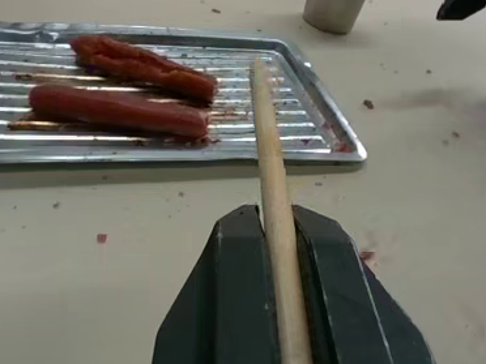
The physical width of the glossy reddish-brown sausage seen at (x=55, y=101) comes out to 19 mm.
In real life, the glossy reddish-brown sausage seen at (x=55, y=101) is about 94 mm long.
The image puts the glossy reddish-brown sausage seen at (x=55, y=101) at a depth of 264 mm.
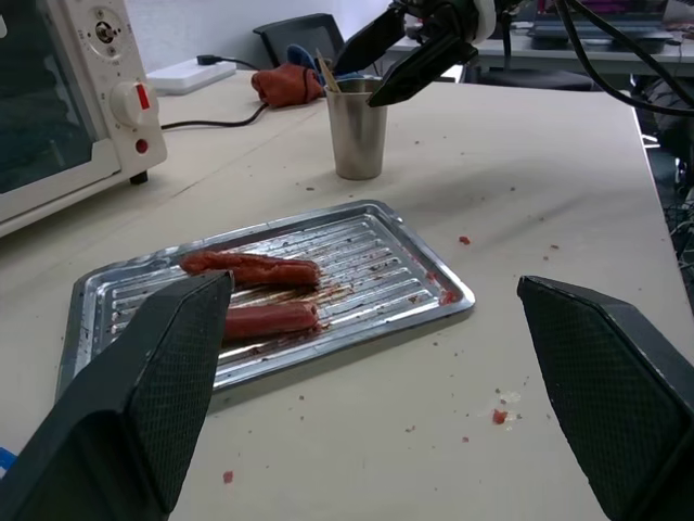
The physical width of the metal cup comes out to 52 mm.
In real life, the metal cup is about 97 mm long.
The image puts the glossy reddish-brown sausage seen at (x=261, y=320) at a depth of 238 mm.
